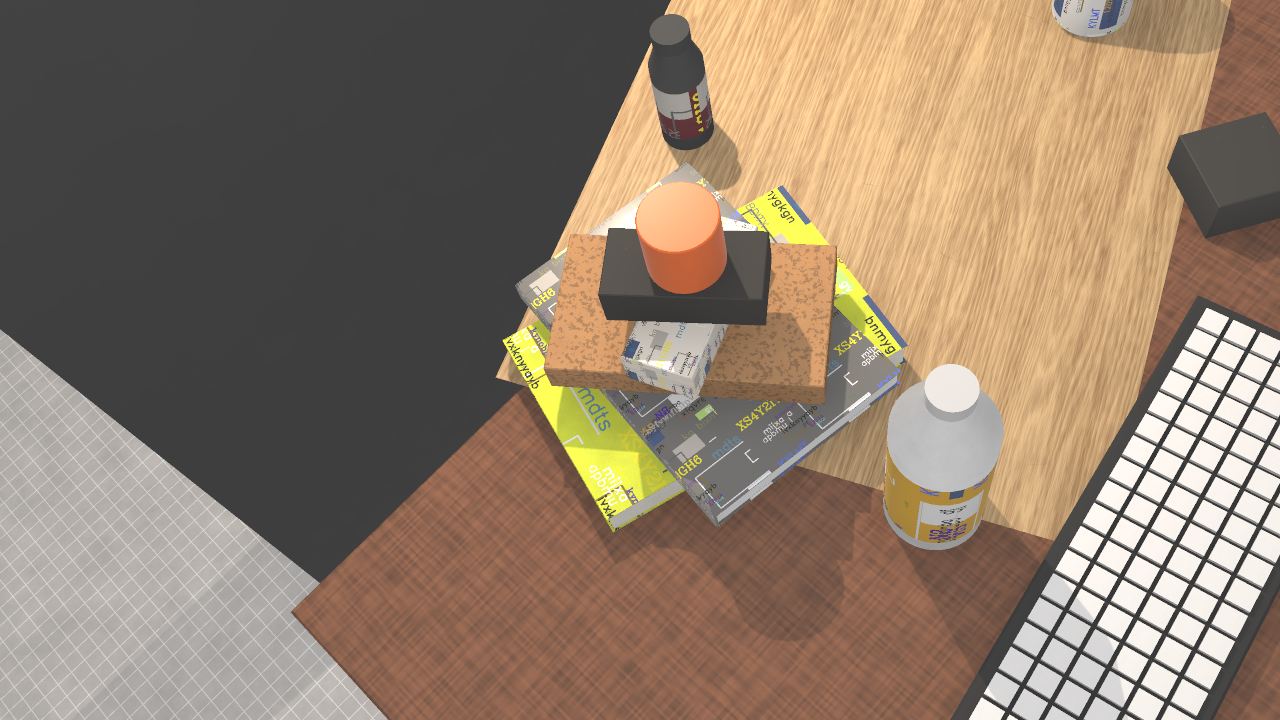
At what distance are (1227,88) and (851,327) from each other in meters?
0.376

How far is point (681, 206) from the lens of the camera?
2.524ft

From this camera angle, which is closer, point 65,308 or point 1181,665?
point 1181,665

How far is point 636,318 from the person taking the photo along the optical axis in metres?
0.831

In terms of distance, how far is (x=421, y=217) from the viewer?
124.7 centimetres

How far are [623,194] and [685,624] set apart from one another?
1.177 feet

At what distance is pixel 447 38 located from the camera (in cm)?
112.2

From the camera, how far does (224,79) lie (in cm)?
96.7

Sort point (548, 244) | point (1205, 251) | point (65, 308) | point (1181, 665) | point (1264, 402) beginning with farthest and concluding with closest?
point (548, 244)
point (65, 308)
point (1205, 251)
point (1264, 402)
point (1181, 665)

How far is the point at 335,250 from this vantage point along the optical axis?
3.874 ft

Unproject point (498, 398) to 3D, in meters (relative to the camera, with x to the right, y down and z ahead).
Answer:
(-0.178, 0.049, 1.577)

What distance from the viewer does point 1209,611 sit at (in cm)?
78.3

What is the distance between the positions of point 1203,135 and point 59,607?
1596 millimetres

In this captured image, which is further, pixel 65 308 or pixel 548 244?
pixel 548 244

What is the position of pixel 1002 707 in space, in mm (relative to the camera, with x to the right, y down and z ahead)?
(226, 216, 779)

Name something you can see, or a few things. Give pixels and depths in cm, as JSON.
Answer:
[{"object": "bottle", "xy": [941, 458], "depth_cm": 72.4}]

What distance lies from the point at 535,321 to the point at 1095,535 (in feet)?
1.425

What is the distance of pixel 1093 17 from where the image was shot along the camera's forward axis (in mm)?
991
